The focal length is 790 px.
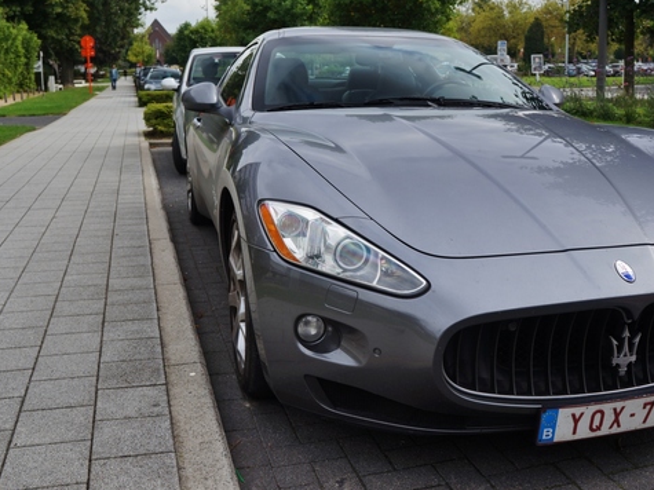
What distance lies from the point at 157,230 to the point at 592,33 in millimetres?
20411

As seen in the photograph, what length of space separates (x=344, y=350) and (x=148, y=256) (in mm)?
3406

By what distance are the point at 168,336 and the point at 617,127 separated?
2.48 metres

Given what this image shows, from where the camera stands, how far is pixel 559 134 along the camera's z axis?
352 cm

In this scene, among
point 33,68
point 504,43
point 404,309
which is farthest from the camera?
point 33,68

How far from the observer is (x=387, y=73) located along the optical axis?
433 centimetres

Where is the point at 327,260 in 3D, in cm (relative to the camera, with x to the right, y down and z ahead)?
(0, 5, 268)

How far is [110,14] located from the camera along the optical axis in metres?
59.8

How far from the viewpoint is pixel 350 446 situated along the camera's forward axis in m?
3.02

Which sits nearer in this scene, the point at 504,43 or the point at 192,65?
the point at 192,65

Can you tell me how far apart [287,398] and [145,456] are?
0.53 m

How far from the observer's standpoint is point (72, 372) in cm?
358

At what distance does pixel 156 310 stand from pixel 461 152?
208cm

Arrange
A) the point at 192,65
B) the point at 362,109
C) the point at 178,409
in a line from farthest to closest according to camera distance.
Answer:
the point at 192,65, the point at 362,109, the point at 178,409

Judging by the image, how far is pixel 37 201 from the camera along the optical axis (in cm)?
837

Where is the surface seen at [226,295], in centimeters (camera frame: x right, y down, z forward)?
(-64, 32, 507)

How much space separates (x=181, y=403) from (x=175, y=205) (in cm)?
536

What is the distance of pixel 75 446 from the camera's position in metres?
2.87

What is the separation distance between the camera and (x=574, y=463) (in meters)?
2.83

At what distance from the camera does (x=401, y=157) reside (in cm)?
313

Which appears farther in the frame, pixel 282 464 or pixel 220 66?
pixel 220 66

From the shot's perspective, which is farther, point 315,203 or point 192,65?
point 192,65

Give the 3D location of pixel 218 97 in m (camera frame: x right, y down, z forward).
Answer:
(-0.64, -0.87, 4.65)
